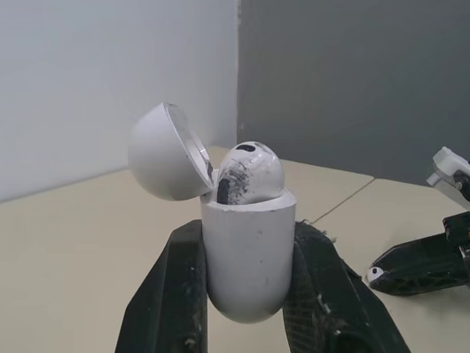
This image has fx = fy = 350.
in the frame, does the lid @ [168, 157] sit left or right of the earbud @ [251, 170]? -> Left.
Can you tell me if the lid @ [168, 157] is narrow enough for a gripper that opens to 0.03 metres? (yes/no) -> Yes.
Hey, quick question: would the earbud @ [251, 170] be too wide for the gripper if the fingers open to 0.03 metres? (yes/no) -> No.
